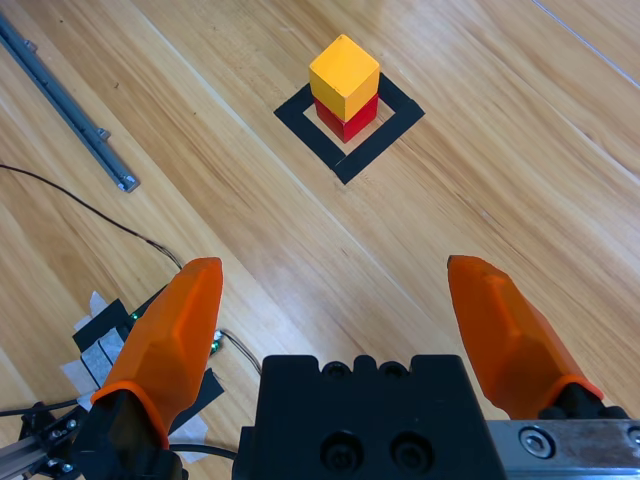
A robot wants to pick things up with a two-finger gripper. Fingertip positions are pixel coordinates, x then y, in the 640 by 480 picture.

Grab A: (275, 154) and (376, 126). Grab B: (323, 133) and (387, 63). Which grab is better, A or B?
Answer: B

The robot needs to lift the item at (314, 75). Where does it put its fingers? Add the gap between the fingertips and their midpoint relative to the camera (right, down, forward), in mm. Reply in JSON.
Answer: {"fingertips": [[294, 101], [394, 75]], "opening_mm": 86, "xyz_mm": [20, -133, 325]}

